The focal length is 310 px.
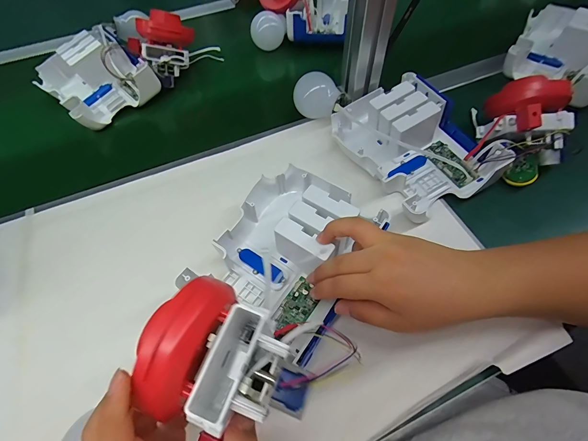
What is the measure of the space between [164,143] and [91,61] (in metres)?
0.161

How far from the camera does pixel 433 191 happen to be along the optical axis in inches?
14.56

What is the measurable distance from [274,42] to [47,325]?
545 millimetres

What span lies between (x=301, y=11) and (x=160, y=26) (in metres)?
0.245

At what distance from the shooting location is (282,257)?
0.326 meters

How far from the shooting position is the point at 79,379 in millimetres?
327

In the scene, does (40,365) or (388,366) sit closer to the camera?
(388,366)

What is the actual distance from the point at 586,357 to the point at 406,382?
10.74 inches

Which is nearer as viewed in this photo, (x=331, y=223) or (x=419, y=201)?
(x=331, y=223)

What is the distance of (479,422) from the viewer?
0.750 ft

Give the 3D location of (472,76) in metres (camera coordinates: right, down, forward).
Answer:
(0.295, -0.238, 0.503)

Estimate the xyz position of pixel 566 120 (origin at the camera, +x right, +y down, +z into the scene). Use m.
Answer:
(0.317, -0.117, 0.354)

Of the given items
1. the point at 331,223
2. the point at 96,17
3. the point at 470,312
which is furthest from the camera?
the point at 96,17

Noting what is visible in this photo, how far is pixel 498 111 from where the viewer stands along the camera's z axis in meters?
0.392

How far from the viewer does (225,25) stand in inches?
29.05

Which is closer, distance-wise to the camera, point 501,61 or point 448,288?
point 448,288

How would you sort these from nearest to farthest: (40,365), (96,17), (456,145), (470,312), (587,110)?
(470,312)
(40,365)
(456,145)
(587,110)
(96,17)

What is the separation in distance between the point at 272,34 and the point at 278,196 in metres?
0.355

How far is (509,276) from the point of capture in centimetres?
22.7

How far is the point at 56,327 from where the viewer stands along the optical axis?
33.4 cm

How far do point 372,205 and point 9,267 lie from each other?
429 millimetres

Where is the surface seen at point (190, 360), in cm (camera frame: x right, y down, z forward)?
(-5.8, 7.8, 17.1)

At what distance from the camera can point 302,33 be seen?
0.554 metres
